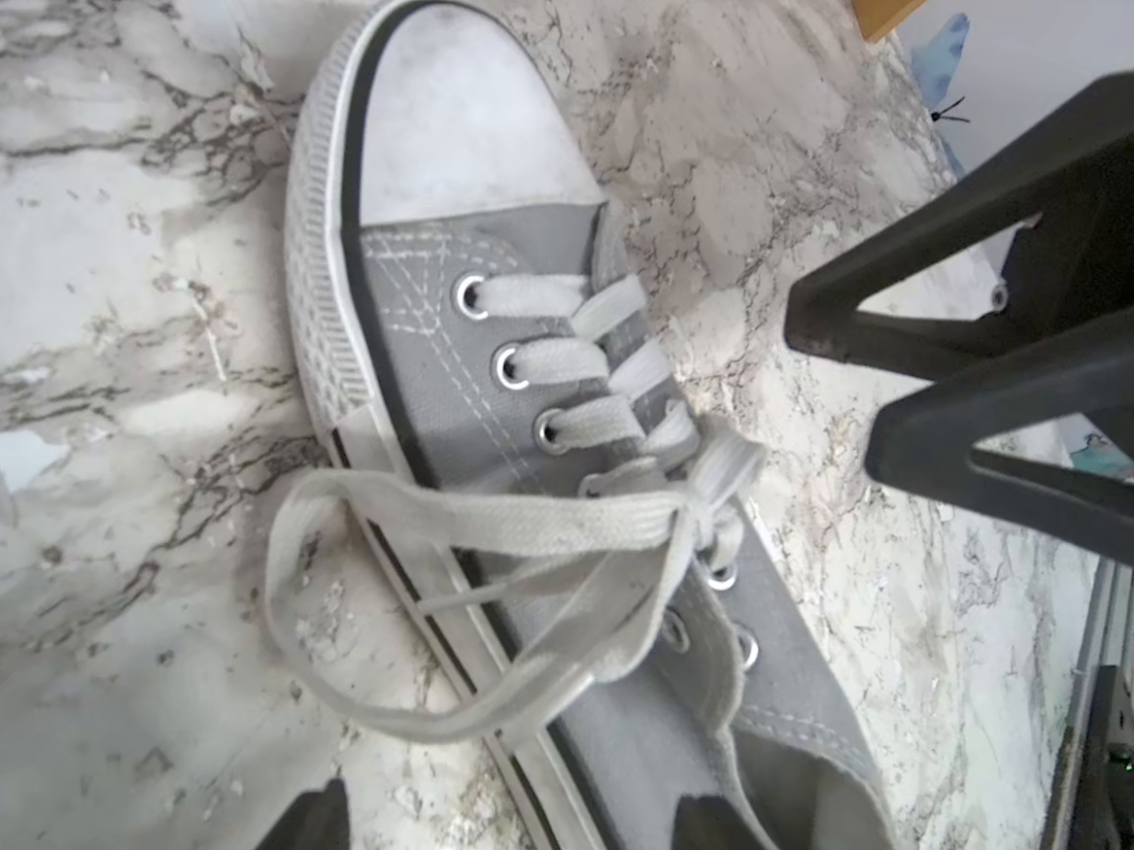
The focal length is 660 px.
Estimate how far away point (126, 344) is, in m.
0.127
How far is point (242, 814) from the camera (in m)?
0.120
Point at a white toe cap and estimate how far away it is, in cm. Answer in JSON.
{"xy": [471, 145], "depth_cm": 13.9}
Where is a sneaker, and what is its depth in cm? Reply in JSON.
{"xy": [458, 242], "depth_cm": 13.4}
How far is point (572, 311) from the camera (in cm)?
14.4
